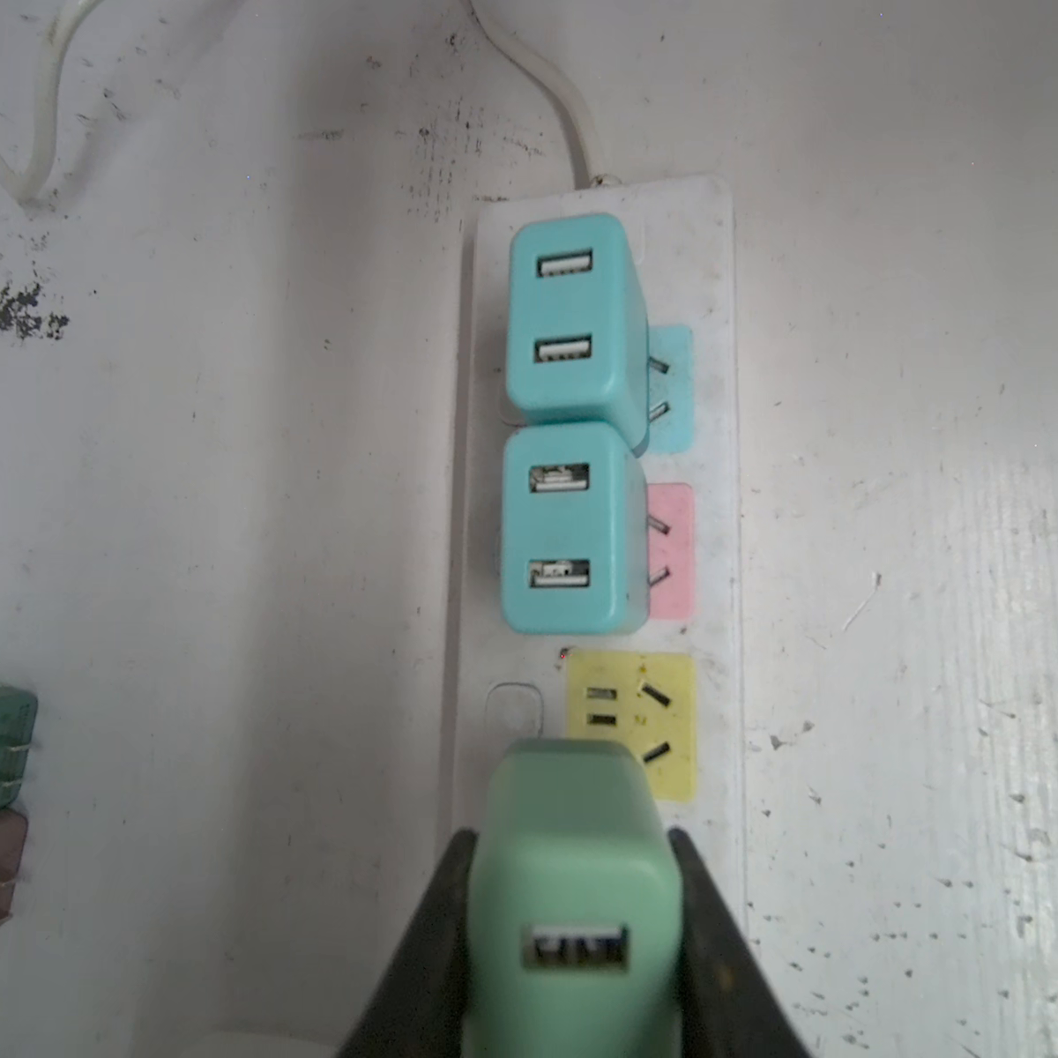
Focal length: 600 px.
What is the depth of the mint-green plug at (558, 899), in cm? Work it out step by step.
Actual size ≈ 2.6 cm
Opposite edges: (466, 898), (682, 901)
Apparent size = √((682 − 466)² + (901 − 898)²) = 216 px
Depth = focal length × actual size / apparent size = 600 × 2.6 / 216 = 7.2 cm
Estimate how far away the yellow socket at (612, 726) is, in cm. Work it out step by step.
Actual size ≈ 3.4 cm
Opposite edges: (567, 726), (696, 726)
Apparent size = 696 − 567 = 129 px
Depth = focal length × actual size / apparent size = 600 × 3.4 / 129 = 15.8 cm
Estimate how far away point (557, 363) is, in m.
0.122
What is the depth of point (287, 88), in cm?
24.8
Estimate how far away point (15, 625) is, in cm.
24.8
